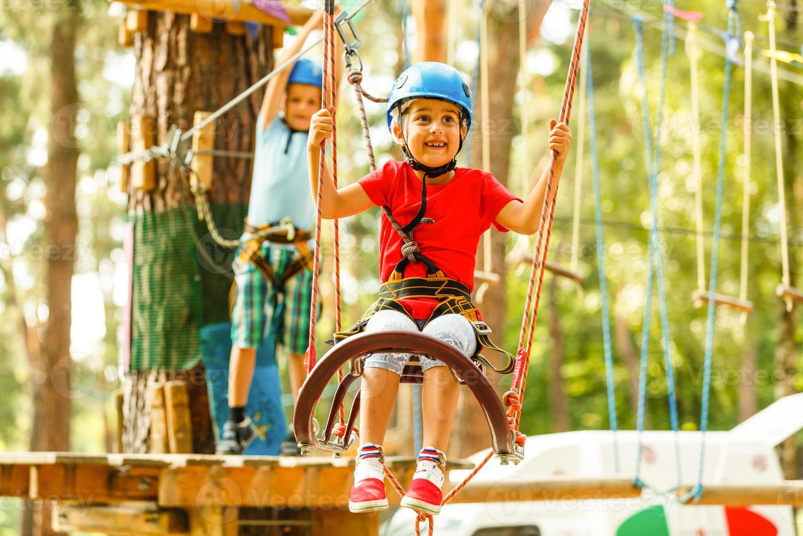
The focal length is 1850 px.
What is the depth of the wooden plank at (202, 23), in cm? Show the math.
Edge pixels: (189, 23), (213, 23)
True span ≈ 13.9 cm
Span in pixels = 213 - 189 = 24 px
Depth = focal length · true span / span in pixels = 1850 · 13.9 / 24 = 1071.5 cm
